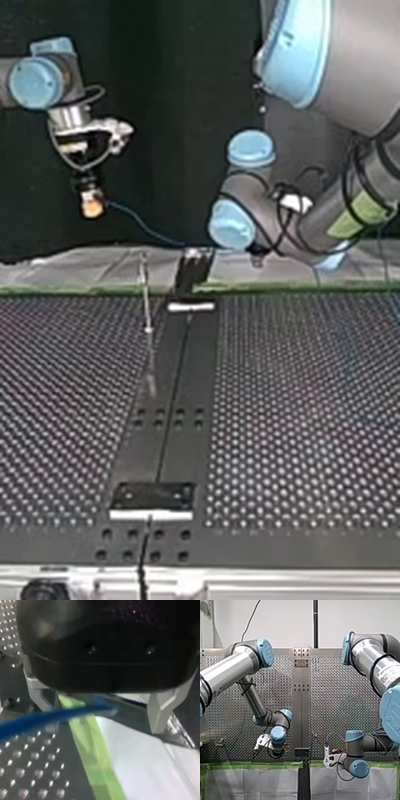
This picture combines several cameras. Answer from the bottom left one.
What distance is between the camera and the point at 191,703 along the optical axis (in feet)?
1.953

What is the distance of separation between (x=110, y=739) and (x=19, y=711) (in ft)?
0.457

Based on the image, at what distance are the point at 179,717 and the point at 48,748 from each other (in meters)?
0.402

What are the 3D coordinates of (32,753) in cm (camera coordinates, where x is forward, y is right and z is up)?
(25.8, -6.7, -5.3)

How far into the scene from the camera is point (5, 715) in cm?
27.2

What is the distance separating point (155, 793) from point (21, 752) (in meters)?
0.201

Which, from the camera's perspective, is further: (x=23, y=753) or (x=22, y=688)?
(x=22, y=688)

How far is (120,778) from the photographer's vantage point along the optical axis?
0.327 m

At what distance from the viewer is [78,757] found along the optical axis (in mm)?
300

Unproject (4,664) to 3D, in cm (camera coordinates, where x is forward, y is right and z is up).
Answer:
(32.2, -11.7, 4.3)

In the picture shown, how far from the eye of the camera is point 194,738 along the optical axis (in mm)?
563

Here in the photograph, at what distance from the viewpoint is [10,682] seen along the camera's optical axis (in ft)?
1.009

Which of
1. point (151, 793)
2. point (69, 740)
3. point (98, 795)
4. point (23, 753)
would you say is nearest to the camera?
point (23, 753)

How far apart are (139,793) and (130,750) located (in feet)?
0.229

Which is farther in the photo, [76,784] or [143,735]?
[143,735]

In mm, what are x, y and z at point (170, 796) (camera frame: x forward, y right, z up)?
(380, 101, -137)

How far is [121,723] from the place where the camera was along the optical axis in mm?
435

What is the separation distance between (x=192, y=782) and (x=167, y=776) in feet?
0.213

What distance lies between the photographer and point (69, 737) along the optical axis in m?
0.314

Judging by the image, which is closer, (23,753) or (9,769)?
(9,769)

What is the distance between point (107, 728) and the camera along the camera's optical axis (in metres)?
0.382

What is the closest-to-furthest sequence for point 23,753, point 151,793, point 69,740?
point 23,753 → point 69,740 → point 151,793
